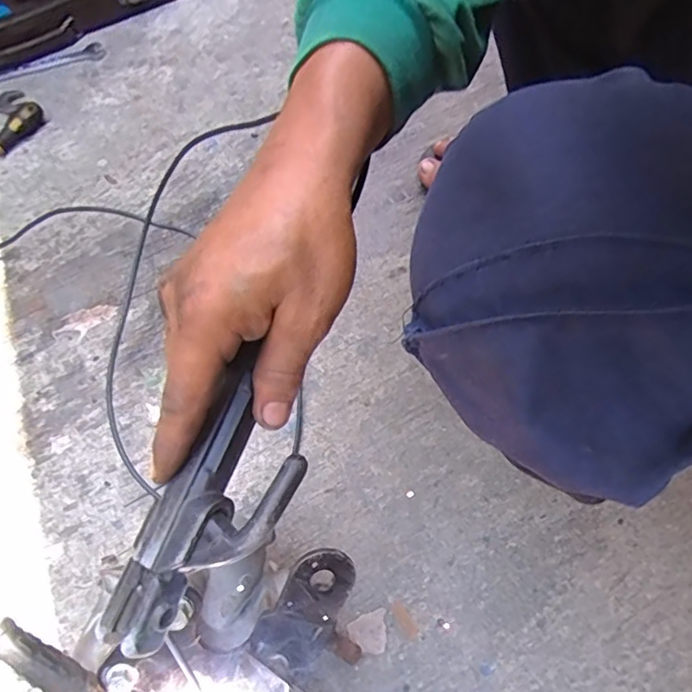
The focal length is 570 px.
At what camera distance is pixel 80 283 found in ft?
2.09

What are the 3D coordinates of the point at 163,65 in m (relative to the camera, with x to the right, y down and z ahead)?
(-0.243, -0.371, 0.808)

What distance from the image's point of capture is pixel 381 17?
11.02 inches

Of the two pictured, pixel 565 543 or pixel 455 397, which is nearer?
pixel 455 397

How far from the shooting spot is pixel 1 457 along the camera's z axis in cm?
55.4

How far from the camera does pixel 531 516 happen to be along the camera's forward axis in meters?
0.50

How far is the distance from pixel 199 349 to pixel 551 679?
0.42 m

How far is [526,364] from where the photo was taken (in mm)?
192

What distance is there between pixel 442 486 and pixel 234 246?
0.35 metres

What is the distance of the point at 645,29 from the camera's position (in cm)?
41.2

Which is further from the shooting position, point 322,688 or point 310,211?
point 322,688

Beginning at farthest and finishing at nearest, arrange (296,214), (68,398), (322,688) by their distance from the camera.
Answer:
(68,398) > (322,688) > (296,214)

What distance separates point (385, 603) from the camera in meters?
0.47

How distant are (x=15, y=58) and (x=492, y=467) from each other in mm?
822

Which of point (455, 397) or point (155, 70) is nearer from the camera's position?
point (455, 397)

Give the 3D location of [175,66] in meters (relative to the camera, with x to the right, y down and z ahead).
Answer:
(-0.226, -0.368, 0.804)

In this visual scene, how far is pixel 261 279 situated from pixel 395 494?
1.086 ft

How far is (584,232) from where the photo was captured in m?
0.18

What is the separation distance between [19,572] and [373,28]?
51.3 centimetres

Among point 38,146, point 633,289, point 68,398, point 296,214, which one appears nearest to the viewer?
point 633,289

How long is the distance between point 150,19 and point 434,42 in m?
0.70

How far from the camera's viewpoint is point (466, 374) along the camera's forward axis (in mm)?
210

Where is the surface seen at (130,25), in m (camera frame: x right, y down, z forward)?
(-0.299, -0.443, 0.850)
